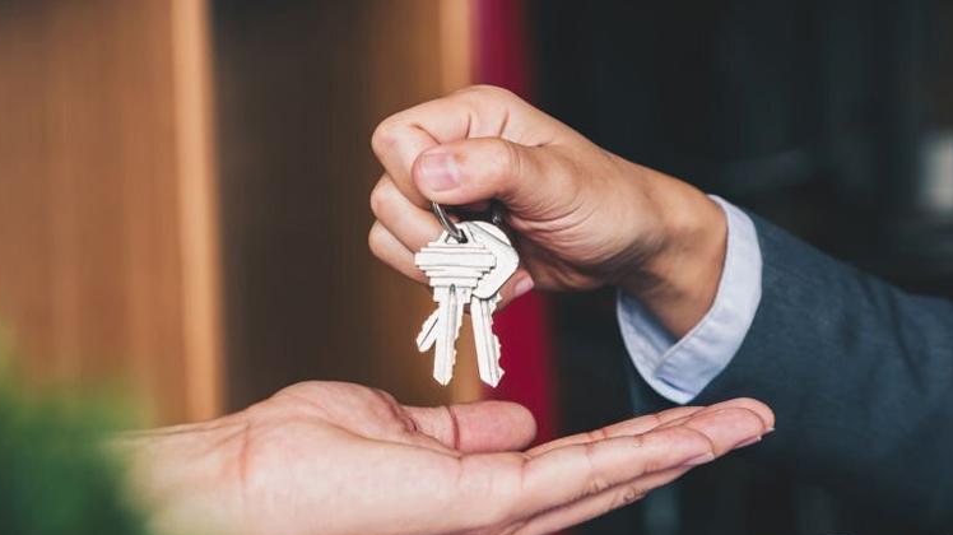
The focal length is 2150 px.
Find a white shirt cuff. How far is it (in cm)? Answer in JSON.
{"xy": [711, 330], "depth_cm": 90.7}
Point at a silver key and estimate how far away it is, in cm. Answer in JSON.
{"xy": [489, 298], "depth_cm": 77.6}
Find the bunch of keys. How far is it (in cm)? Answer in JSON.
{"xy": [463, 284], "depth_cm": 76.7}
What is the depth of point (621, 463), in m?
0.720
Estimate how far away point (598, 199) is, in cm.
83.0
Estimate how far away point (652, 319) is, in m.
0.938
